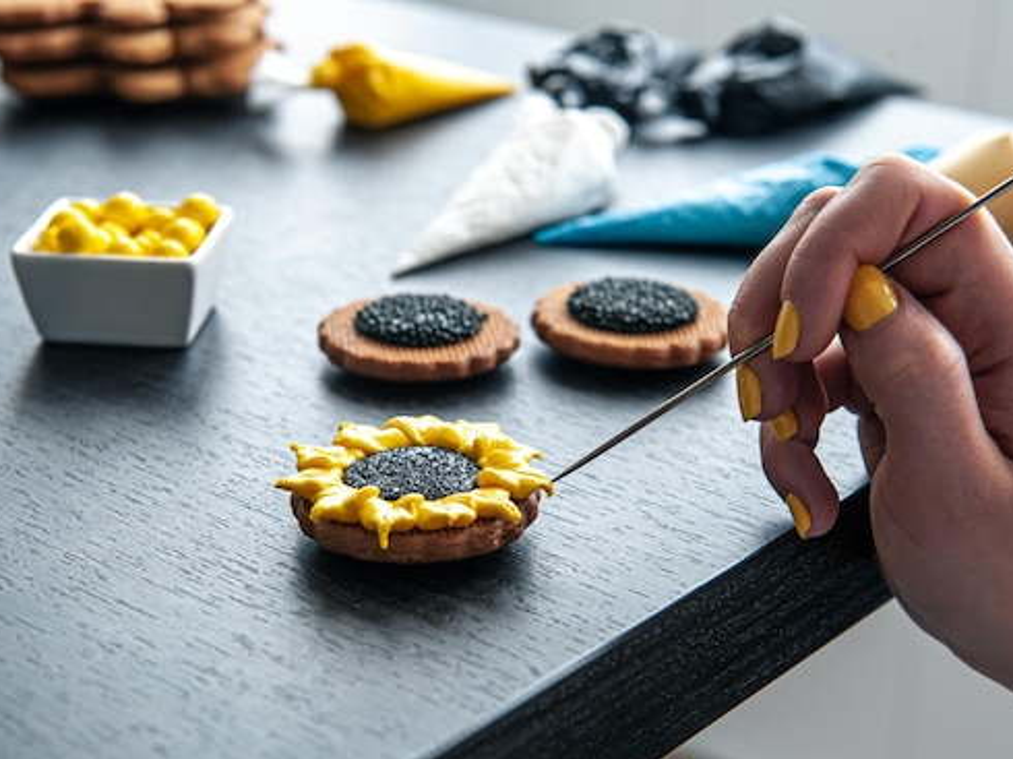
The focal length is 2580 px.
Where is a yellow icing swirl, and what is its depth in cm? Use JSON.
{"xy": [416, 509], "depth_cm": 63.9}
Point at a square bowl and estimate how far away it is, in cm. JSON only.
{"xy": [118, 290], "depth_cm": 76.5}
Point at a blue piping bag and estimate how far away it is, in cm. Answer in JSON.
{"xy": [718, 209], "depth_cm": 84.0}
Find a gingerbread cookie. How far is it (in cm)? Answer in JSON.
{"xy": [416, 491], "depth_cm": 65.2}
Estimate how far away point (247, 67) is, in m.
1.028
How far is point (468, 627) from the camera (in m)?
0.620
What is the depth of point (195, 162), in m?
0.951
